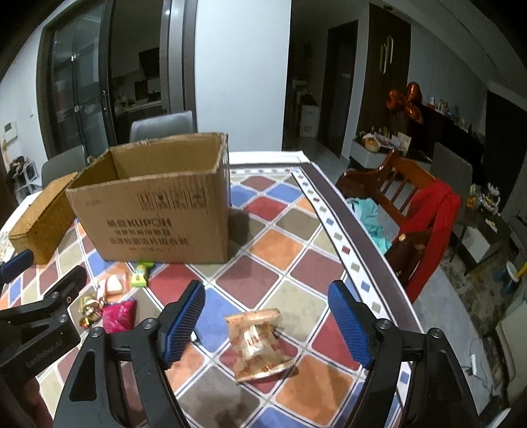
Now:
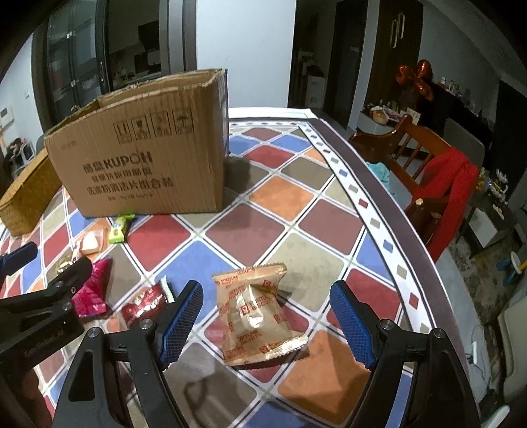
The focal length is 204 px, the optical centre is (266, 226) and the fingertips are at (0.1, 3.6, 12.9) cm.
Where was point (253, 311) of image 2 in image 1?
[256, 342]
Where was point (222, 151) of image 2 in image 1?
[226, 212]
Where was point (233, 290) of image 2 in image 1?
[241, 328]
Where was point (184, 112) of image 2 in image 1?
[198, 192]
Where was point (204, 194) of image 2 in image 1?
[213, 250]
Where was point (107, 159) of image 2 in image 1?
[130, 219]
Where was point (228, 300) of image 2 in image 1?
[238, 335]
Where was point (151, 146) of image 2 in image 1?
[170, 214]
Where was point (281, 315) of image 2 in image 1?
[276, 345]
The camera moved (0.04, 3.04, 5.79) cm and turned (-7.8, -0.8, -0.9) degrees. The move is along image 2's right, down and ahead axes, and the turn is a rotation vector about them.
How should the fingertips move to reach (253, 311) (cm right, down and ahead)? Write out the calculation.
Match in image 1: (256, 342)
Lens distortion: too large to triangulate
Estimated depth ≈ 13.1 cm
Right of the camera ≈ -0.9 cm
Down from the camera ≈ 5.8 cm
Offset = (right, down, depth) − fingertips = (-0.9, 5.8, 13.1) − (0.1, 3.6, 12.9) = (-1.0, 2.2, 0.2) cm
Would closing now pinch that exact spot? no
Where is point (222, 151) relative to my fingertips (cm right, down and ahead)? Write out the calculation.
Match in image 1: (226, 212)
Lens distortion: too large to triangulate
Estimated depth ≈ 22.8 cm
Right of the camera ≈ -5.3 cm
Down from the camera ≈ -8.9 cm
Offset = (right, down, depth) − fingertips = (-5.3, -8.9, 22.8) − (0.1, 3.6, 12.9) = (-5.4, -12.5, 9.9) cm
Would closing now pinch that exact spot? no
